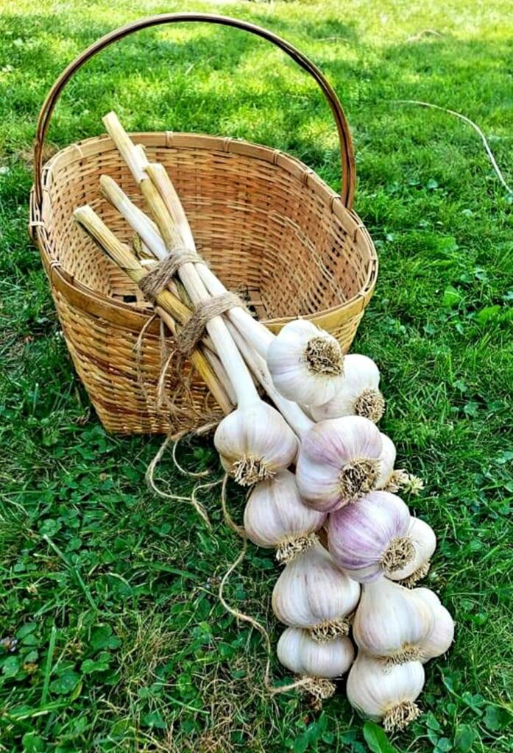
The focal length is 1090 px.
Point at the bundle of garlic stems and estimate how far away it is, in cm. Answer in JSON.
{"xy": [301, 470], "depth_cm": 81.6}
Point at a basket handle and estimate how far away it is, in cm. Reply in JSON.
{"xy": [207, 20], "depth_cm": 100.3}
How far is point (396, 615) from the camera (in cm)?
83.2
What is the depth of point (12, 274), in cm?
124.6
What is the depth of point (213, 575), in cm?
94.7
